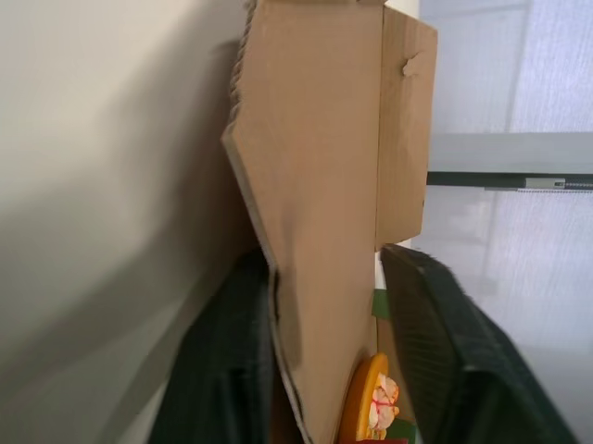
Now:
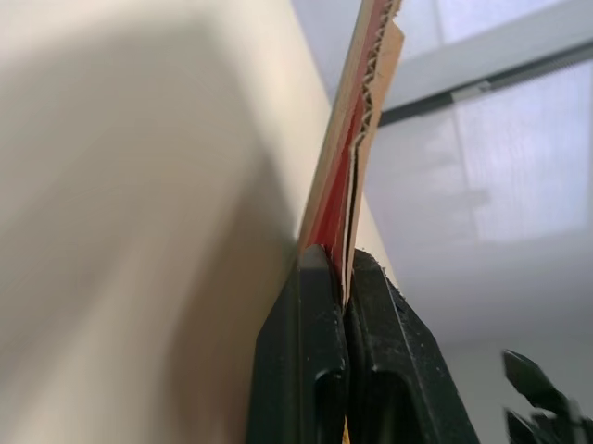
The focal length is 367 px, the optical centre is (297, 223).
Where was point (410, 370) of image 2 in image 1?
on the gripper
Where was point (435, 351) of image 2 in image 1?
on the gripper
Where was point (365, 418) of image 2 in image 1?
on the gripper
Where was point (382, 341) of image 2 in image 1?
on the gripper
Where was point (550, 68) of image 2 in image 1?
out of view
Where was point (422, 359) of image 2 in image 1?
on the gripper
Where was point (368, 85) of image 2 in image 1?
moved
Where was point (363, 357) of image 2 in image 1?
on the gripper
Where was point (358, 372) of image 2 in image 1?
on the gripper
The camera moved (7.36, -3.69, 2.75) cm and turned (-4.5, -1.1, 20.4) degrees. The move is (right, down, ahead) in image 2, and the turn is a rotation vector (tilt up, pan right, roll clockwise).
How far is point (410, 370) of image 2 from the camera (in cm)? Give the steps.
In image 1: it moves with the camera, so can't triangulate
Depth ≈ 5.8 cm
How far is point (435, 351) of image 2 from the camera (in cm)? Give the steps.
In image 1: it moves with the camera, so can't triangulate
Depth ≈ 6.3 cm
